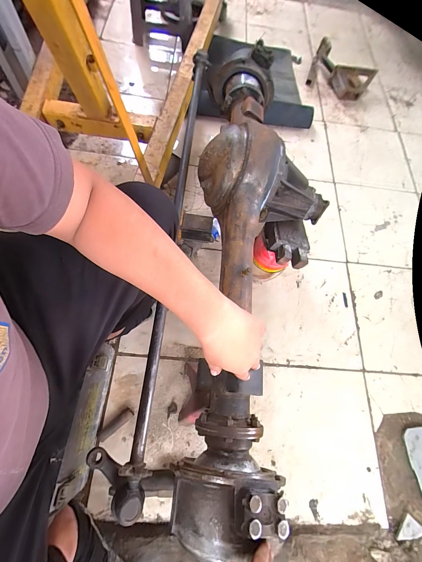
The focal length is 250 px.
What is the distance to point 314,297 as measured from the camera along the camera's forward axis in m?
0.88

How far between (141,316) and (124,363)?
0.536ft

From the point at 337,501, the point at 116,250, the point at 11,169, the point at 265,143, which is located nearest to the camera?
the point at 11,169

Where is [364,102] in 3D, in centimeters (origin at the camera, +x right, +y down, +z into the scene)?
(64.9, -76.0, 107.4)

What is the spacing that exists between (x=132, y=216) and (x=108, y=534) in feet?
2.47

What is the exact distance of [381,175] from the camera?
1007 millimetres

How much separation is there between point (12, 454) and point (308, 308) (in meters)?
0.81

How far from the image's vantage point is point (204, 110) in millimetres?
1062

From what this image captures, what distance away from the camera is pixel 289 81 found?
3.603 ft

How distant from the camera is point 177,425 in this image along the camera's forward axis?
717 millimetres

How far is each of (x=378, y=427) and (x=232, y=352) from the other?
0.70 metres

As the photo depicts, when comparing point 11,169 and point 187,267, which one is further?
point 187,267

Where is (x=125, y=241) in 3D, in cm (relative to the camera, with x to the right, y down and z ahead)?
(-10.4, -4.8, 30.7)

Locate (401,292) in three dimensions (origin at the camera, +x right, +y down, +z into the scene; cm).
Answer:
(66.1, 4.2, 87.8)

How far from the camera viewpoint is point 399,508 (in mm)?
672

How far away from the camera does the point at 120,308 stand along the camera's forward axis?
1.471 feet

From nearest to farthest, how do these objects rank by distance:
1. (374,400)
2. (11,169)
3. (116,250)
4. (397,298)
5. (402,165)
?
(11,169), (116,250), (374,400), (397,298), (402,165)

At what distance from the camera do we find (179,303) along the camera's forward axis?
1.027ft

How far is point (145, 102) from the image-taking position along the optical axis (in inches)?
43.21

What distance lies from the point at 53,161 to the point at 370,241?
40.36 inches

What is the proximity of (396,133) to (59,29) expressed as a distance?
120.9 cm

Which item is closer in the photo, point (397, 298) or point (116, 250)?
point (116, 250)
